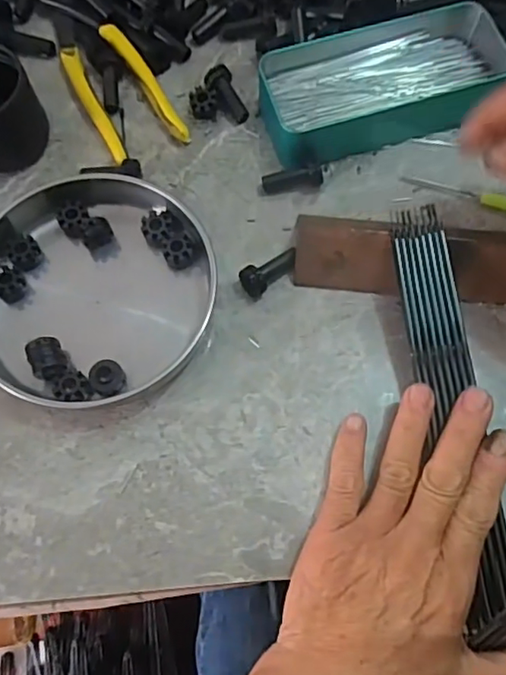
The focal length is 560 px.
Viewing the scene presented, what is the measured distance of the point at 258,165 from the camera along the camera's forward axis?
37.5 cm

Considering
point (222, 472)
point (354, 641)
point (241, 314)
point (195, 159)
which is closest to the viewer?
point (354, 641)

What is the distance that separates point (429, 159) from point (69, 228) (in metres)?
0.234

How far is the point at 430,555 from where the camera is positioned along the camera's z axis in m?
0.255

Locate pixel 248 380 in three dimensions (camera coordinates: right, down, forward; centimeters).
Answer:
(-0.2, 2.4, 32.1)

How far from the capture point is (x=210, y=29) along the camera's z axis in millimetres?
414

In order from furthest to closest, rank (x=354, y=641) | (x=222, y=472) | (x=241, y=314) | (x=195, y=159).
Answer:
(x=195, y=159), (x=241, y=314), (x=222, y=472), (x=354, y=641)

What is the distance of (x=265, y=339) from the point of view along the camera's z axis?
32.9 cm

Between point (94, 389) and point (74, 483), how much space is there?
0.052m

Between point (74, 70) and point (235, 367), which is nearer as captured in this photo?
point (235, 367)

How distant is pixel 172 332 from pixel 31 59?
235 millimetres

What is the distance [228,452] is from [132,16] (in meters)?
0.320

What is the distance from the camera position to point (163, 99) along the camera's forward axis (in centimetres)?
38.4

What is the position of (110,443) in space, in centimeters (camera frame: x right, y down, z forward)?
(-7.9, 5.9, 31.0)

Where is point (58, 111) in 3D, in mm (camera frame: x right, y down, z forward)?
(-135, -156, 397)

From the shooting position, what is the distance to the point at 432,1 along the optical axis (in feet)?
1.245

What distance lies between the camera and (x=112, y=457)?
307 mm

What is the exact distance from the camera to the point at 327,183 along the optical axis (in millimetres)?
367

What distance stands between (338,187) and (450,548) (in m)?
0.225

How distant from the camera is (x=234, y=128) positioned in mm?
387

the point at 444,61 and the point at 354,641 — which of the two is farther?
the point at 444,61

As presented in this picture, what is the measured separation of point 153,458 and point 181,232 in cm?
13.5

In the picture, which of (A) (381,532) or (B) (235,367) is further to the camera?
(B) (235,367)
